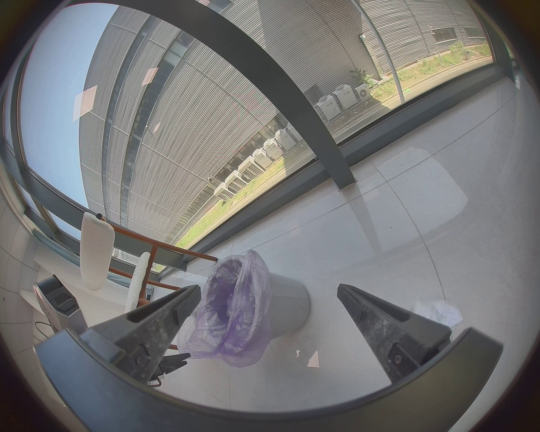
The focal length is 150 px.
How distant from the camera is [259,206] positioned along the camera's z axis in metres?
0.694

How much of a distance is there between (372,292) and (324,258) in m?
0.172

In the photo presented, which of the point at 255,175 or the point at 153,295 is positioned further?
the point at 153,295

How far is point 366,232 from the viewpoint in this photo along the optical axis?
0.367m

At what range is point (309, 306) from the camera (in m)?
0.382

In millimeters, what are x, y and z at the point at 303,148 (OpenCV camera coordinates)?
(134, -269, 532)

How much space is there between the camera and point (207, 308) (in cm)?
33.2

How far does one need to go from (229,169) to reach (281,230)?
34.6 centimetres

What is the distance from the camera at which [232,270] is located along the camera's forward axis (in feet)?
1.160

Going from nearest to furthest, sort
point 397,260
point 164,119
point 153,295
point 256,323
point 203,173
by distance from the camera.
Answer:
point 256,323
point 397,260
point 164,119
point 203,173
point 153,295

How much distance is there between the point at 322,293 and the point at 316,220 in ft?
0.802

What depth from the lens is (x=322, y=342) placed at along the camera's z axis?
0.312 meters

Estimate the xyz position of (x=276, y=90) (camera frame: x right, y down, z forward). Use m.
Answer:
(0.014, -0.255, 0.237)

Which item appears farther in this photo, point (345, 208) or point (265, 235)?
point (265, 235)

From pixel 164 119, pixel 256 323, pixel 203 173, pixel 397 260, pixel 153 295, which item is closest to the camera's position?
pixel 256 323

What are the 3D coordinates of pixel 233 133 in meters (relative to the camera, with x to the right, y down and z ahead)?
(-0.132, -0.303, 0.478)

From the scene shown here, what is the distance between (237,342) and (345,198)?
49.7cm

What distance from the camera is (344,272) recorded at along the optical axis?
14.45 inches

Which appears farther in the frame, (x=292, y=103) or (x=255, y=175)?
(x=255, y=175)

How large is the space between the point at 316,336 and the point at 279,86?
61.6cm

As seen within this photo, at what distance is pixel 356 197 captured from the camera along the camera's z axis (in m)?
0.430

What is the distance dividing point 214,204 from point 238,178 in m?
0.250

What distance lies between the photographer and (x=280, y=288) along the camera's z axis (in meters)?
0.306
